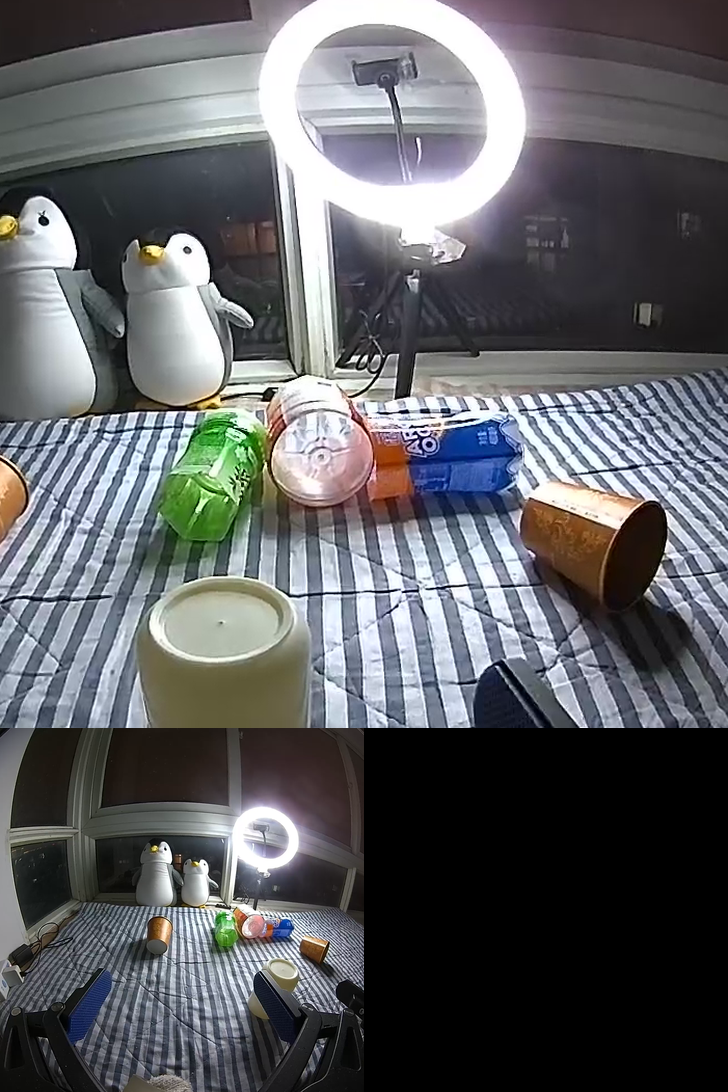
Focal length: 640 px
camera range to the blue-labelled bottle at column 452, row 456 (m) = 0.508
the spot at pixel column 681, row 56 or the pink-bottomed bottle at column 319, row 456 in front = pink-bottomed bottle at column 319, row 456
the cream cup at column 226, row 705 → the pink-bottomed bottle at column 319, row 456 length (m) = 0.300
the cream cup at column 226, row 705 distance from lens (m) = 0.214
the green bottle at column 215, row 474 ↔ the blue-labelled bottle at column 452, row 456 distance (m) = 0.187
closer to viewer the spot at pixel column 426, row 388 vs the green bottle at column 215, row 474 = green bottle at column 215, row 474
lens-to-spot at pixel column 14, row 661 distance (m) = 0.322
